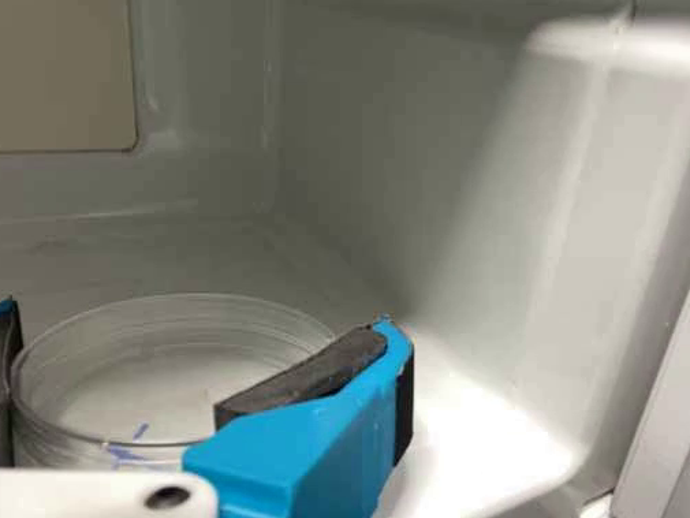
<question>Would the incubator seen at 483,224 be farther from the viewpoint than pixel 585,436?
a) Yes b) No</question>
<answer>a) Yes</answer>
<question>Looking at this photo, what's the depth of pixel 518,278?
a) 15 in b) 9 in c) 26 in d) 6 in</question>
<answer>b) 9 in</answer>
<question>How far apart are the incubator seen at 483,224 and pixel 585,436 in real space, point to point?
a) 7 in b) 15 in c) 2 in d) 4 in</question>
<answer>d) 4 in</answer>
